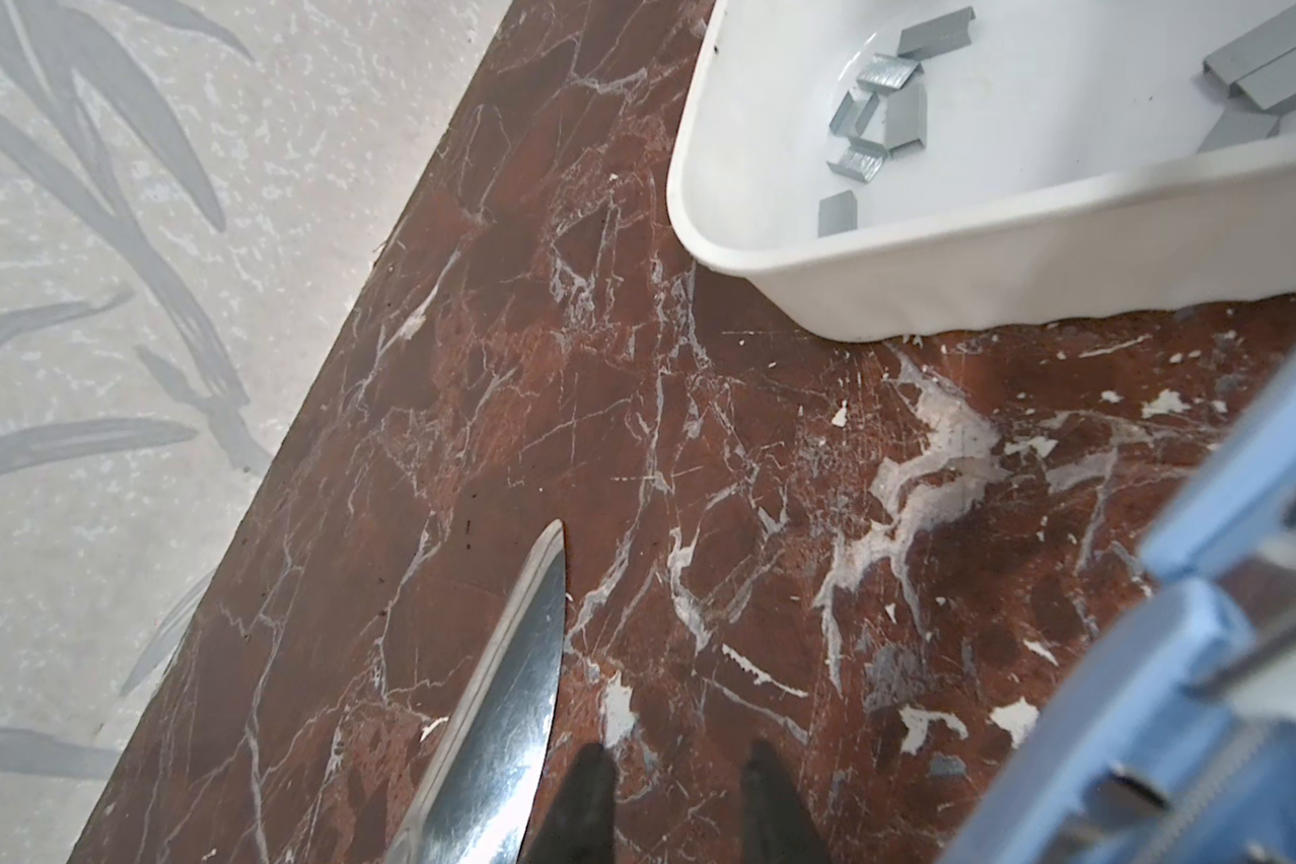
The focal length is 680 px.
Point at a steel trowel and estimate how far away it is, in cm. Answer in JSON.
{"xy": [475, 798], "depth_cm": 23.3}
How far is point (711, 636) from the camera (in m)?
0.222
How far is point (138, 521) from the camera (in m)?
0.463
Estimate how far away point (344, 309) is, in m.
0.544
